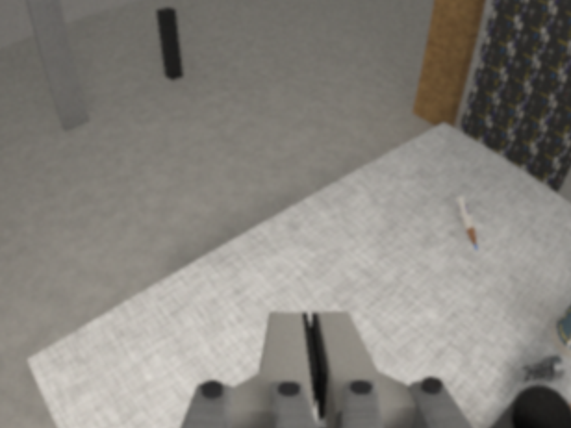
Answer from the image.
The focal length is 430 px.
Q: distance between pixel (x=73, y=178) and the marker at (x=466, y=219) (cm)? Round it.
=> The distance from pixel (x=73, y=178) to the marker at (x=466, y=219) is 170 centimeters.
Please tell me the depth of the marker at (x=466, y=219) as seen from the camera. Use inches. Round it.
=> The estimated depth of the marker at (x=466, y=219) from the camera is 23 inches.
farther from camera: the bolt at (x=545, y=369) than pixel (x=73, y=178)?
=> no
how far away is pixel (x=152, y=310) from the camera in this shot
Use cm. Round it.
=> Pixel (x=152, y=310) appears at a camera distance of 49 centimeters.
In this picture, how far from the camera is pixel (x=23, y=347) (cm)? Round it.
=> The z-distance from the camera to pixel (x=23, y=347) is 114 centimeters.
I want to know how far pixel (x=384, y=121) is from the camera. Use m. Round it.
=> In this image, the depth of pixel (x=384, y=121) is roughly 2.15 meters.
